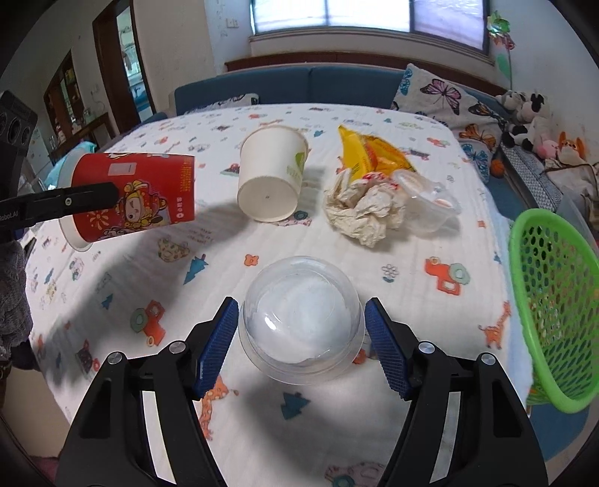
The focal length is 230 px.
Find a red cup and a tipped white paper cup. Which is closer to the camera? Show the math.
Red cup: at (142, 195), depth ~ 13.4 cm
Tipped white paper cup: at (271, 176), depth ~ 17.4 cm
Comparison: 13.4 < 17.4
Answer: red cup
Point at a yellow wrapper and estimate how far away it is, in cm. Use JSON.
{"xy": [371, 149], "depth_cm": 22.0}
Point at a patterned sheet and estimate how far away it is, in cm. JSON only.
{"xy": [261, 243], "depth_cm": 19.5}
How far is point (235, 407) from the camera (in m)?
0.109
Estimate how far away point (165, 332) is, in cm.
14.2
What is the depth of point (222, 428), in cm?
9.8
